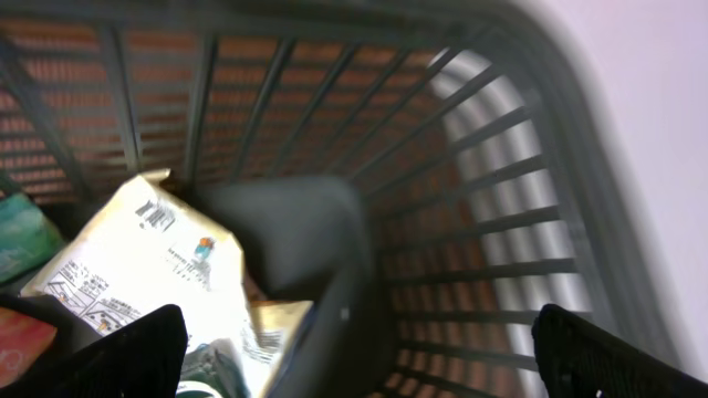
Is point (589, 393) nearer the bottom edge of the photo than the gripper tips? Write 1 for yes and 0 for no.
1
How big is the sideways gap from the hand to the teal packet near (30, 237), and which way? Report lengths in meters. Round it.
Left: 0.22 m
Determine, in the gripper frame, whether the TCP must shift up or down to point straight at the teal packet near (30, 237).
Down
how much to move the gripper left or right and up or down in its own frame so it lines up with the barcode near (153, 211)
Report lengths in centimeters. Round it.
Left: 15 cm, down: 5 cm
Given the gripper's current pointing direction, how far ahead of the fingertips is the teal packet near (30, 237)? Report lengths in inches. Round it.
5 in
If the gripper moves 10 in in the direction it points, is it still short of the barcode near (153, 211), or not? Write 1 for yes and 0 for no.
0
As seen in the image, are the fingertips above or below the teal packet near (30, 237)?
Below
